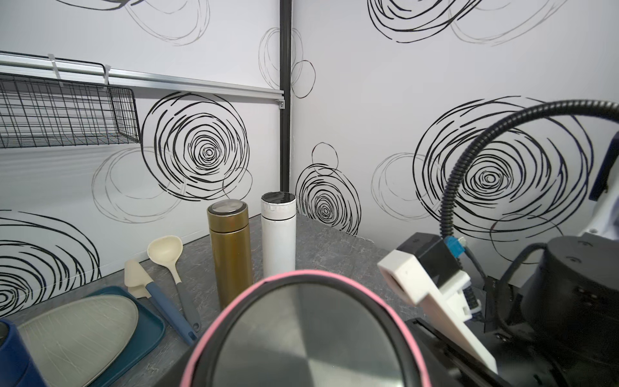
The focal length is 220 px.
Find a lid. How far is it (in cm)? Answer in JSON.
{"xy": [278, 204], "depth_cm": 36.2}
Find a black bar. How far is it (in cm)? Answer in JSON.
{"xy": [282, 183], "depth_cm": 94.0}
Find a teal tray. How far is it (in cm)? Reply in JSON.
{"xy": [149, 332], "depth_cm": 38.3}
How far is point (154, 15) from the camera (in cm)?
50.3
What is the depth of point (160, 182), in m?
0.60
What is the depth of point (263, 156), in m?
0.84
